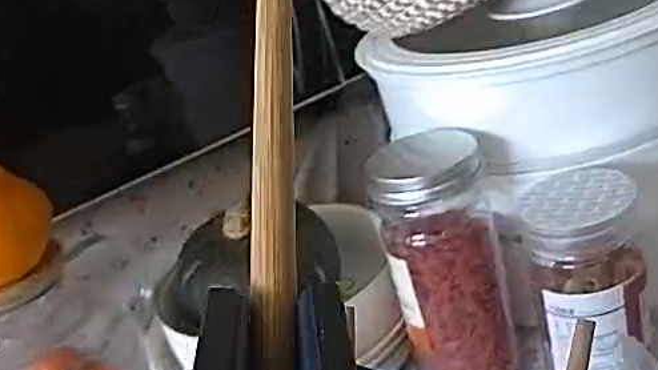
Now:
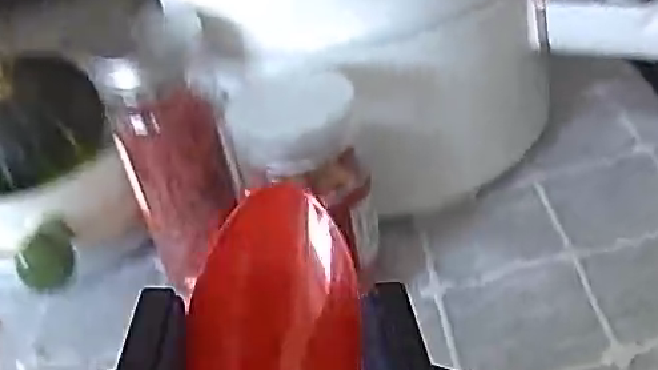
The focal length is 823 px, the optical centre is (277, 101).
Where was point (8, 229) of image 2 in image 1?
hidden
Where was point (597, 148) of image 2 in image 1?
out of view
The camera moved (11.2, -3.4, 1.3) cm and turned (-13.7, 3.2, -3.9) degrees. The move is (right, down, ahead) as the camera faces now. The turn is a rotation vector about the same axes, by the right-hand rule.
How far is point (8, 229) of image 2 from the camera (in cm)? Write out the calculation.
In image 1: hidden, so can't triangulate
Depth ≈ 42.1 cm
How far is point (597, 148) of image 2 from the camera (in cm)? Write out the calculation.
In image 1: out of view, so can't triangulate
Depth ≈ 45.0 cm
